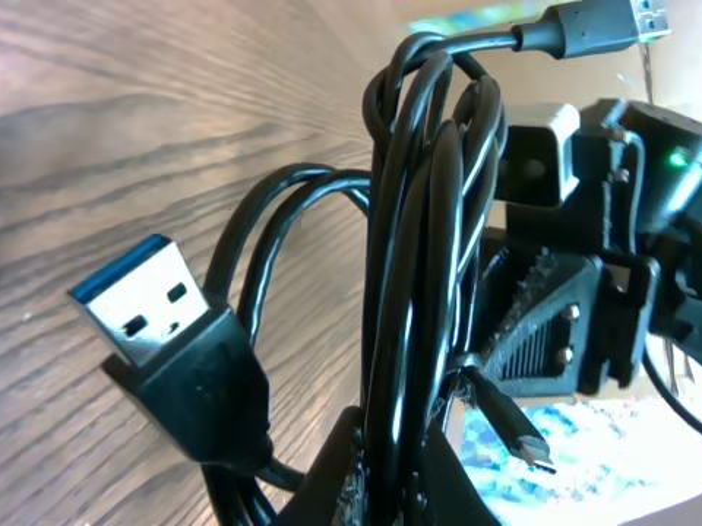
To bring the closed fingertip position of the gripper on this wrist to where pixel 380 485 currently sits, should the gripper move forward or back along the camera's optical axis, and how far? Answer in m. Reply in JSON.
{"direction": "back", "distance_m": 0.018}

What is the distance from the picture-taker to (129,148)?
16.5 cm

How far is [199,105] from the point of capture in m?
0.207

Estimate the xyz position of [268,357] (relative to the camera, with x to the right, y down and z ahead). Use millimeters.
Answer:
(-39, 46, 236)

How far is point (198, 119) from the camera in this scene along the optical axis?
0.205 metres

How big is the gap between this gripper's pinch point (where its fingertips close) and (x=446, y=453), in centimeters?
2.5

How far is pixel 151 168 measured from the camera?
17.4 centimetres

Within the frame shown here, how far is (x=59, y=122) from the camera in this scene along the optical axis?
0.141 metres

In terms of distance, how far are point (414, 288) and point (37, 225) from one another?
0.105 metres

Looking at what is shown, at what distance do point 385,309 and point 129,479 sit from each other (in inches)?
4.41

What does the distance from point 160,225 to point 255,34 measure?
5.76 inches

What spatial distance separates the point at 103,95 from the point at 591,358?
22.2 centimetres

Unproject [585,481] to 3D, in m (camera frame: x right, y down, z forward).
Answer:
(0.543, 0.507, 1.045)

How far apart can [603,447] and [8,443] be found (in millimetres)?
1177

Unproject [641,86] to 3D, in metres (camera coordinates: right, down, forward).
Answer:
(0.548, -0.333, 0.845)

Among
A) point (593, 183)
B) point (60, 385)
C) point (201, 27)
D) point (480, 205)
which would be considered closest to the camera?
point (480, 205)

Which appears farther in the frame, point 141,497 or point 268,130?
point 268,130

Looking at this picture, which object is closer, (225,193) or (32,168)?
(32,168)

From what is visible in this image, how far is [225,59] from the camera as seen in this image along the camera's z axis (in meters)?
0.234

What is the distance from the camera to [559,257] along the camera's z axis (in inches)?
8.03

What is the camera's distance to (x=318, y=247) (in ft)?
1.041

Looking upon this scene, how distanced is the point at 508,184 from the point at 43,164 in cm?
17.6

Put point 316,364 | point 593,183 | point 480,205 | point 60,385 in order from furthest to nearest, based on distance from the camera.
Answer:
point 316,364 → point 593,183 → point 60,385 → point 480,205

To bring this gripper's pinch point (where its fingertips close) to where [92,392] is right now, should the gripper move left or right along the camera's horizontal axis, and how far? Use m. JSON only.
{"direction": "left", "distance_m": 0.080}

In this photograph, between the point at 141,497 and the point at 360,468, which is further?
the point at 141,497

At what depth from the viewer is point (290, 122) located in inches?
11.74

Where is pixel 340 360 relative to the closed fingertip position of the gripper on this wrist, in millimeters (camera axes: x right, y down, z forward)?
(-15, 32, 232)
